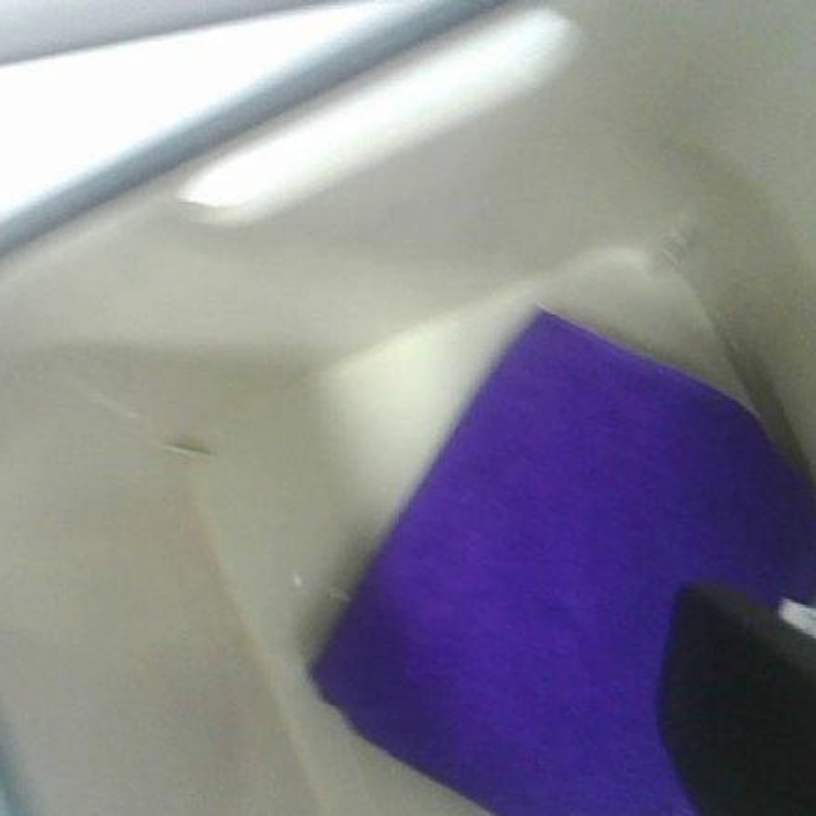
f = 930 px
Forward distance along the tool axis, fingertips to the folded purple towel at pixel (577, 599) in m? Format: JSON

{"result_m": 0.183}

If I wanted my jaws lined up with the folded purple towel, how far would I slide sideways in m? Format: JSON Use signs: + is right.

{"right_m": 0.102}

